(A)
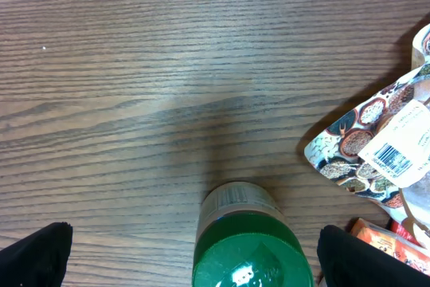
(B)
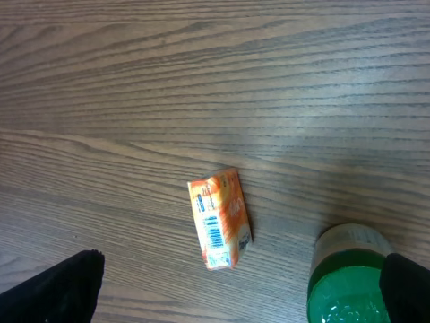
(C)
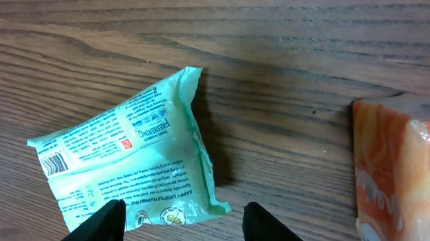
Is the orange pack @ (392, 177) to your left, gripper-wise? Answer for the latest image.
no
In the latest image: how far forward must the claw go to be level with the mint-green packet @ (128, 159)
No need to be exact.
0.04 m
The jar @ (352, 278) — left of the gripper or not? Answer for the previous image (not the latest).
no
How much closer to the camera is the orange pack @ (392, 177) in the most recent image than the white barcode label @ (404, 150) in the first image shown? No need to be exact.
0.08 m
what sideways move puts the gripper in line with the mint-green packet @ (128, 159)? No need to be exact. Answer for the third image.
left 0.03 m
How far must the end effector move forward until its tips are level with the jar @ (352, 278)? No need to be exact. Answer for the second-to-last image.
0.05 m
